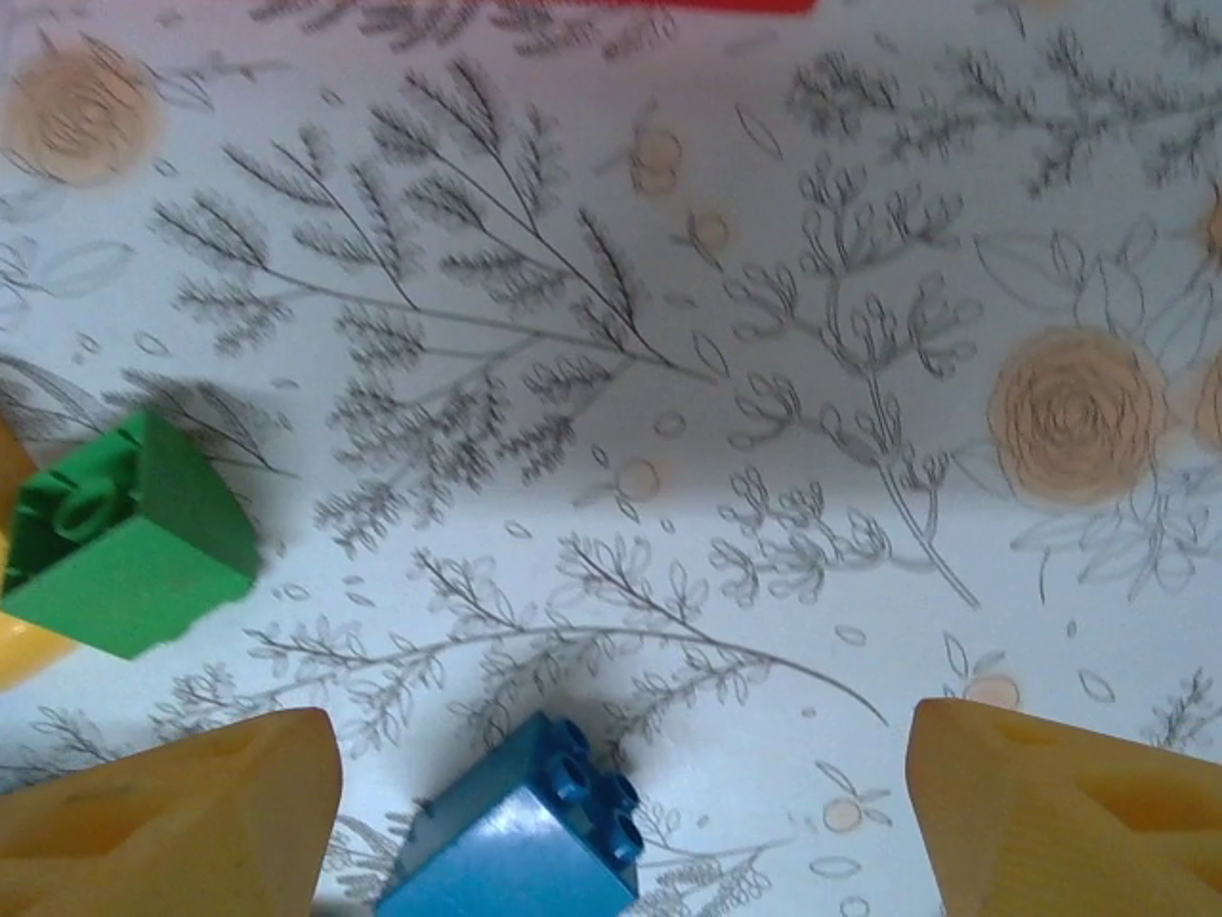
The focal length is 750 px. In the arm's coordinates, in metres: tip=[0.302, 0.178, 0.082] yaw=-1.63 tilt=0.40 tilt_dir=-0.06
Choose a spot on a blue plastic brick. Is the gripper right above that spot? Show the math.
Blue plastic brick: pixel (516, 830)
Where the gripper would land: (621, 609)
Gap right in the image ≈ -0.020 m
Gap up in the image ≈ -0.032 m
Image right, in the arm's axes = (cos(yaw), sin(yaw)) = (cos(-1.63), sin(-1.63)) = (-0.059, -0.998)
Image up, in the arm's axes = (-sin(yaw), cos(yaw)) = (0.998, -0.059)
Move = gap right · image right + gap up · image up = -0.020 · (-0.059, -0.998) + (-0.032) · (0.998, -0.059) = (-0.031, 0.022) m
New position = tip + move = (0.302, 0.178) + (-0.031, 0.022) = (0.271, 0.200) m
Distance to move = √((-0.031)² + 0.022²) = 0.038 m
Lined up (within 0.02 m)? 0.038 ≥ 0.02, so no
